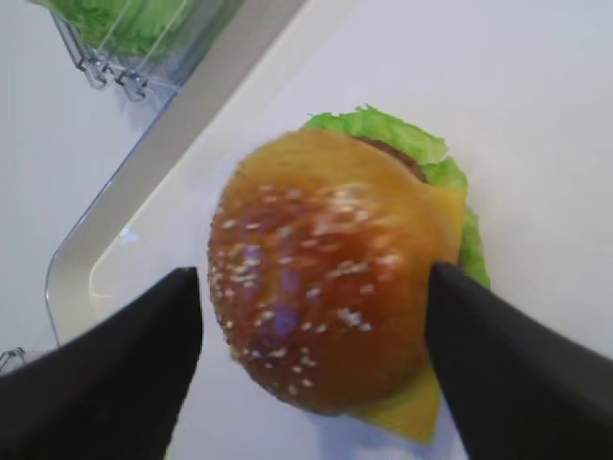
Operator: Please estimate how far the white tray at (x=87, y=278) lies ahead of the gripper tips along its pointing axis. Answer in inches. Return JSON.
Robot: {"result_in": 7}
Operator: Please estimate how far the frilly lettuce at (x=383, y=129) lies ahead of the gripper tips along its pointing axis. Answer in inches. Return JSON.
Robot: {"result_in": 3}
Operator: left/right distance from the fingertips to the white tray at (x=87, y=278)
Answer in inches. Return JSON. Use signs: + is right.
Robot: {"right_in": -6}
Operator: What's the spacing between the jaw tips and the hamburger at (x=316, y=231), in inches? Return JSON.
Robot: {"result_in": 1}
